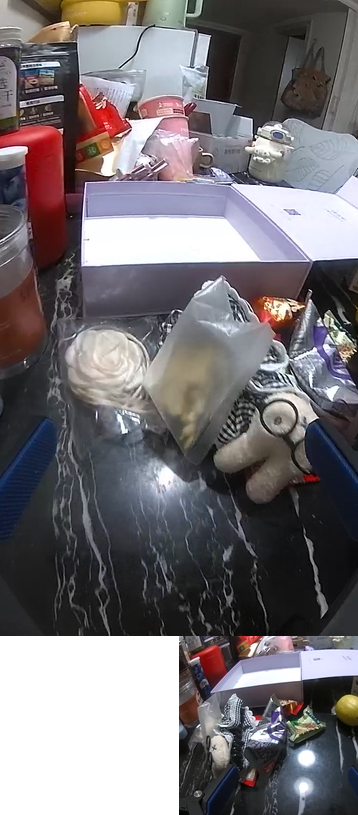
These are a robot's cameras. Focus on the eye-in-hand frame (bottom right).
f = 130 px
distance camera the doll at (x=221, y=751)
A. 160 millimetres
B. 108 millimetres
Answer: A.
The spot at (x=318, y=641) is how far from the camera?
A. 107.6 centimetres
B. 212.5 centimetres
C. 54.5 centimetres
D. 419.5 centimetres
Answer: C.
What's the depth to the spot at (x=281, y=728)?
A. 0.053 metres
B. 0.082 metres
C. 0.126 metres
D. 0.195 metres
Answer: D.
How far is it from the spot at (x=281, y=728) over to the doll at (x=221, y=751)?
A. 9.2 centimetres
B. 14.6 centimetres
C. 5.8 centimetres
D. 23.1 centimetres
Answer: A.
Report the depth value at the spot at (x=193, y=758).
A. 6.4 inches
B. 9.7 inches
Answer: B.
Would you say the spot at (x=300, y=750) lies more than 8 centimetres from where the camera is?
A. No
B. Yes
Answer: B.
